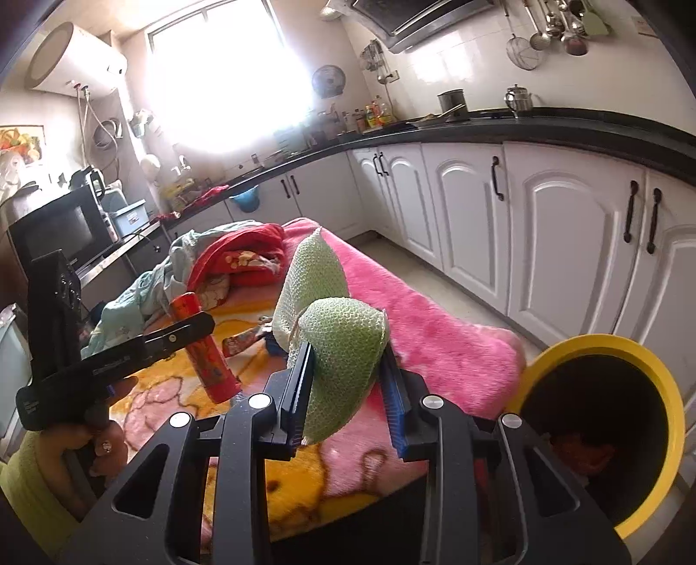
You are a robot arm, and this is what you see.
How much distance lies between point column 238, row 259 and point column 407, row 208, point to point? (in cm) approx. 97.6 centimeters
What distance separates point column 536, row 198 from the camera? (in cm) approx. 52.0 centimeters
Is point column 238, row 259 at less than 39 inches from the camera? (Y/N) Y
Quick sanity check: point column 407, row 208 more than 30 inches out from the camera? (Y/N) Y
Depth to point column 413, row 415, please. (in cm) approx. 7.8 centimeters
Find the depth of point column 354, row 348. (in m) approx. 0.104 meters
